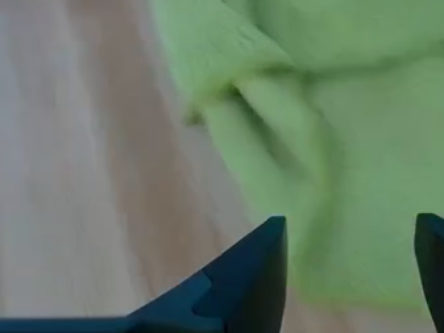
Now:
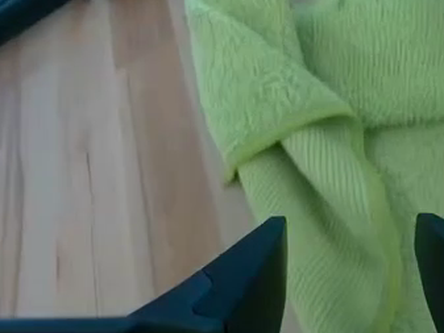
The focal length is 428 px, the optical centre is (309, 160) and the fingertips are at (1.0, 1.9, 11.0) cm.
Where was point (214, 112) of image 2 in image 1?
[176, 59]
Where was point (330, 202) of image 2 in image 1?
[277, 133]
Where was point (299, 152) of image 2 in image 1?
[252, 95]
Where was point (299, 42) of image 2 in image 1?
[247, 2]
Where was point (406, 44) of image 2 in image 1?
[336, 9]
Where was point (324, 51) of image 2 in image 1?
[269, 11]
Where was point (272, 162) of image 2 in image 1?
[229, 102]
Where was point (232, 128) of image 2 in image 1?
[194, 73]
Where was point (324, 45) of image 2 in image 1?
[269, 6]
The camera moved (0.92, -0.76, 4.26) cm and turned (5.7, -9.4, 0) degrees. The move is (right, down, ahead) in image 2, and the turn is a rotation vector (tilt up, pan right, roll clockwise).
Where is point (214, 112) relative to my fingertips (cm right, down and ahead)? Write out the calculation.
Match in image 1: (176, 59)
Lens distortion: small
With the camera's turn undone = (176, 59) rotated by (-5.7, 9.4, 0) degrees = (252, 106)
Disparity in x = 252 - 214 = 38 px
Pixels from centre = 252 - 309 = -57 px
Depth = (focal length · move right - pixels from centre · move ahead) / disparity = (428 · 0.92 - (-57) · 4.26) / 38 = (393.76 - (-242.82)) / 38 = 636.58 / 38 = 16.8 cm
Right of the camera = (x - centre x) · depth / focal length = (214 - 309) · 16.8 / 428 = -3.7 cm
Down from the camera = (y - centre y) · depth / focal length = (112 - 160) · 16.8 / 428 = -1.9 cm
Offset = (right, down, depth) - fingertips = (-3.7, -1.9, 16.8) - (1.0, 1.9, 11.0) = (-4.7, -3.8, 5.8) cm
Between the fingers? no
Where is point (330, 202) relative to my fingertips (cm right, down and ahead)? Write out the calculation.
Match in image 1: (277, 133)
Lens distortion: small
With the camera's turn undone = (277, 133) rotated by (-5.7, 9.4, 0) degrees = (347, 176)
Disparity in y = 176 - 202 = -26 px
Pixels from centre = 176 - 160 = 16 px
Depth = (focal length · move down - pixels from centre · move ahead) / disparity = (428 · (-0.76) - 16 · 4.26) / (-26) = (-325.28 - 68.16) / (-26) = -393.44 / (-26) = 15.1 cm
Right of the camera = (x - centre x) · depth / focal length = (330 - 309) · 15.1 / 428 = 0.7 cm
Down from the camera = (y - centre y) · depth / focal length = (202 - 160) · 15.1 / 428 = 1.5 cm
Offset = (right, down, depth) - fingertips = (0.7, 1.5, 15.1) - (1.0, 1.9, 11.0) = (-0.3, -0.4, 4.1) cm
Between the fingers? no
